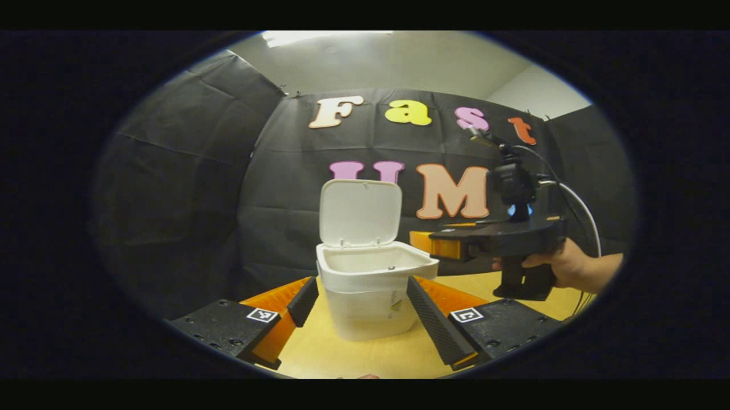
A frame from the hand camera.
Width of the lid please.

approximately 19.7 centimeters

